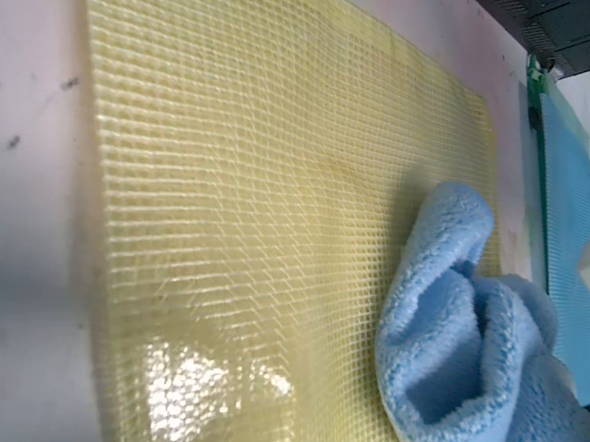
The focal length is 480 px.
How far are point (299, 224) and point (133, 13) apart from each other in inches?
2.73

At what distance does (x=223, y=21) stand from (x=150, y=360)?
8.3 centimetres

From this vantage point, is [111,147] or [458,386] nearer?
[111,147]

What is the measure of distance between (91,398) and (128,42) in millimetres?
71

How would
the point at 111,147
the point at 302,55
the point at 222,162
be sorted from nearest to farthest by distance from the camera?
the point at 111,147 < the point at 222,162 < the point at 302,55

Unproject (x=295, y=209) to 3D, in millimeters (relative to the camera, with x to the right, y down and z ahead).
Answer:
(0, -2, 145)

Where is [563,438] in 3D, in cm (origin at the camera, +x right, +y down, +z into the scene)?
(10.5, 8.0, 18.6)

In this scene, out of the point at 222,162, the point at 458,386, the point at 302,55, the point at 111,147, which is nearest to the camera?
the point at 111,147

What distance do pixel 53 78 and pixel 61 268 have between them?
0.03 meters

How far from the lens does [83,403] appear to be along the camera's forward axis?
0.09m

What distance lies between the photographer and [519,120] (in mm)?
348

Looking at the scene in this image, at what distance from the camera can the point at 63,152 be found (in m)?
0.09

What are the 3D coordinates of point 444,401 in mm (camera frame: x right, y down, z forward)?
(55, 63, 175)

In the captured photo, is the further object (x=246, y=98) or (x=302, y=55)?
(x=302, y=55)

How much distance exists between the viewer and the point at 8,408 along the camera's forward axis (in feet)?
0.27

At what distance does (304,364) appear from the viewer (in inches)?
5.58

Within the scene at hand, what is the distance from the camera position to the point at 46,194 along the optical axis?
9.0cm

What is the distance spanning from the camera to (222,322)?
0.391ft

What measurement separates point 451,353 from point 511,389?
0.088 feet

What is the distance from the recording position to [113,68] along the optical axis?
0.338ft

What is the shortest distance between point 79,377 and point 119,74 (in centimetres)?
5.9

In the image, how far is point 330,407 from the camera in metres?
0.15

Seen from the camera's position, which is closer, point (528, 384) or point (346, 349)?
point (346, 349)
